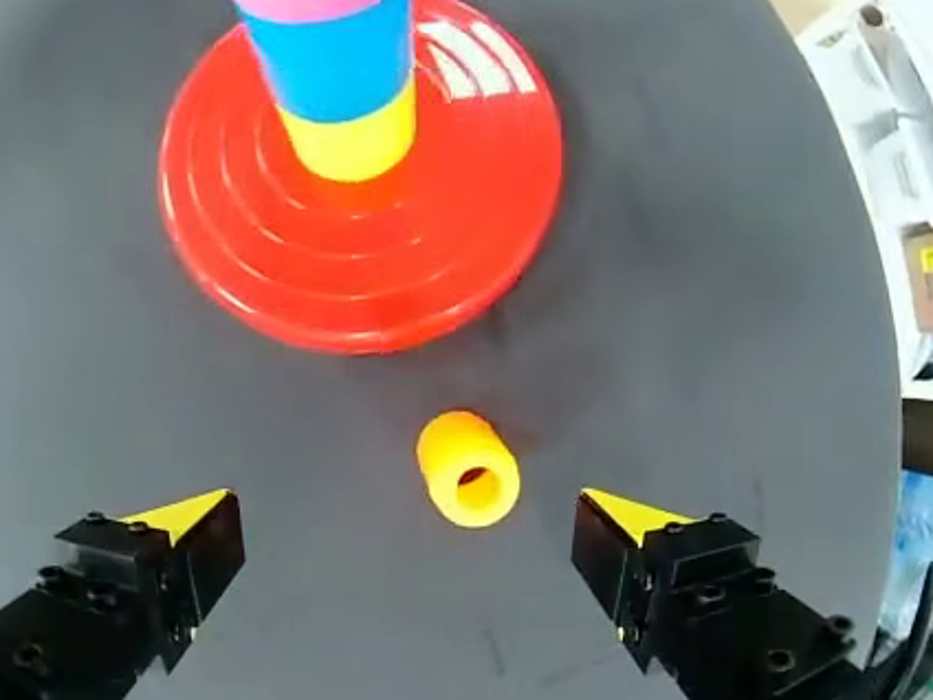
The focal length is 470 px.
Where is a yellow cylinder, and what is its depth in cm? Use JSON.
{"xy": [467, 465], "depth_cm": 13.3}
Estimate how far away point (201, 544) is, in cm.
8.3
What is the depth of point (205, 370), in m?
0.186
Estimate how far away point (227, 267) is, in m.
0.163
